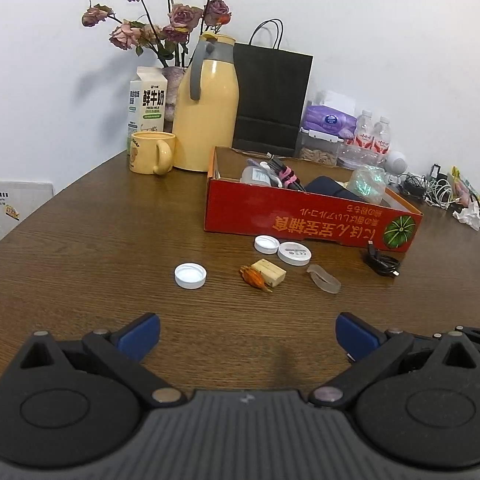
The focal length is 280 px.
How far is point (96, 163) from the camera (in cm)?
78.9
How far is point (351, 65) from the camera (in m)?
0.66
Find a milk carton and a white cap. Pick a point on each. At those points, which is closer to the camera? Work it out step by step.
Milk carton: pixel (148, 85), depth ≈ 53.4 cm
White cap: pixel (189, 276), depth ≈ 25.4 cm
Depths: 25.4 < 53.4
Answer: white cap
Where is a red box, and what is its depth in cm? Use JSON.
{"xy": [236, 207], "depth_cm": 33.2}
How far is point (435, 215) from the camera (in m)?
0.66
